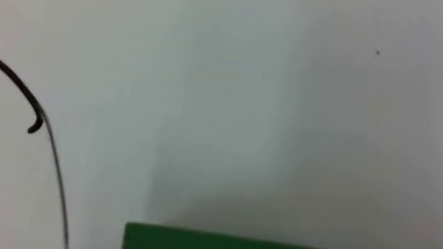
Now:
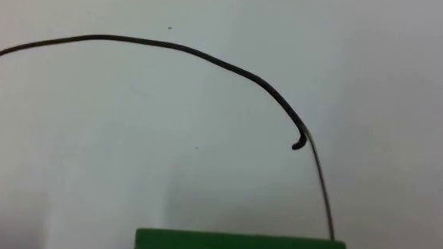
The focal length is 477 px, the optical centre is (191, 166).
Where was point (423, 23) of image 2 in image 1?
out of view
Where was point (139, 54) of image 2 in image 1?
out of view
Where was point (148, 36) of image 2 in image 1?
out of view
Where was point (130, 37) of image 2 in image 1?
out of view
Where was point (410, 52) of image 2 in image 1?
[149, 23]
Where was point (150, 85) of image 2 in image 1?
out of view
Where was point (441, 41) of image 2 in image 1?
[179, 10]
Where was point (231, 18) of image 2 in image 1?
out of view
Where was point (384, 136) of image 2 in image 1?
[123, 112]
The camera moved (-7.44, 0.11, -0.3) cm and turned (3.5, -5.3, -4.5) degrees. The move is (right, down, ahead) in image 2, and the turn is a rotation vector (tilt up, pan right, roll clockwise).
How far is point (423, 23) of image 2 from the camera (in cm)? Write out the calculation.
Match in image 1: out of view, so can't triangulate
Depth by eye ≈ 17.7 cm
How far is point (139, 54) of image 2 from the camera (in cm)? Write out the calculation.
Match in image 1: out of view, so can't triangulate
Depth by eye ≈ 18.9 cm
